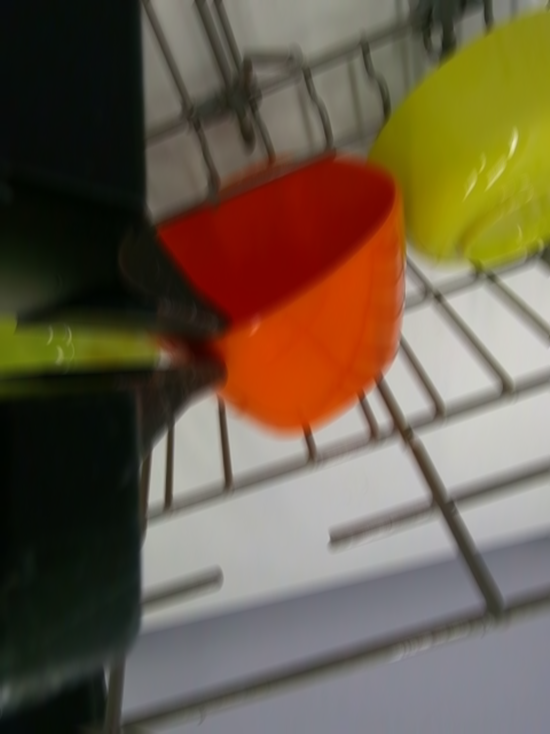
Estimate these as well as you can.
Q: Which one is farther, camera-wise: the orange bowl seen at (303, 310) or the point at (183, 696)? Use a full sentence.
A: Of the orange bowl seen at (303, 310) and the point at (183, 696), the more distant from the viewpoint is the point at (183, 696).
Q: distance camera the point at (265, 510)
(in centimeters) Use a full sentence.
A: Measured from the camera, the point at (265, 510) is 49.9 centimetres away.
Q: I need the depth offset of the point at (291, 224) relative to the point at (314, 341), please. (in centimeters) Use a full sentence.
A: Seen from the camera, the point at (291, 224) lies further off than the point at (314, 341) by about 7.0 centimetres.
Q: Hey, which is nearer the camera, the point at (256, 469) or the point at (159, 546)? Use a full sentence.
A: Of the point at (256, 469) and the point at (159, 546), the lower depth value goes to the point at (256, 469).
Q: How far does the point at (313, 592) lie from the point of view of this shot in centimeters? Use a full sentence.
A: The distance from the camera to the point at (313, 592) is 68.5 centimetres.
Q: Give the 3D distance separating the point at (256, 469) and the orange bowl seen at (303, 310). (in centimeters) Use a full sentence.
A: The distance from the point at (256, 469) to the orange bowl seen at (303, 310) is 33.2 centimetres.
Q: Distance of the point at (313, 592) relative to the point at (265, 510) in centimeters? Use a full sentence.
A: The point at (313, 592) lies at a distance from the point at (265, 510) of about 27.2 centimetres.
